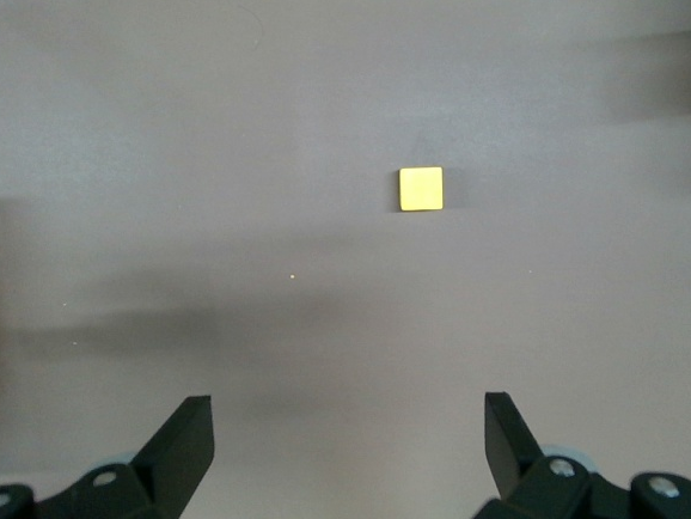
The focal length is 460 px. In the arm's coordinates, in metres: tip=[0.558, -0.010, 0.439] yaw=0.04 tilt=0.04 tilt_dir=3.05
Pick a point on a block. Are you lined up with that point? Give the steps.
Block: pixel (421, 188)
Going straight down, the gripper lands at: (380, 242)
Error right in the picture ~ 0.051 m
Error up in the picture ~ 0.069 m
Picture right, in the arm's axes = (cos(yaw), sin(yaw)) = (cos(0.04), sin(0.04)) = (0.999, 0.040)
Picture up, in the arm's axes = (-sin(yaw), cos(yaw)) = (-0.040, 0.999)
Move = error right * picture right + error up * picture up = 0.051 * (0.999, 0.040) + 0.069 * (-0.040, 0.999) = (0.048, 0.071) m
New position = tip + move = (0.558, -0.010) + (0.048, 0.071) = (0.606, 0.061) m
Distance to move = sqrt(0.048**2 + 0.071**2) = 0.086 m
Lined up (within 0.02 m)? 0.086 >= 0.02, so no
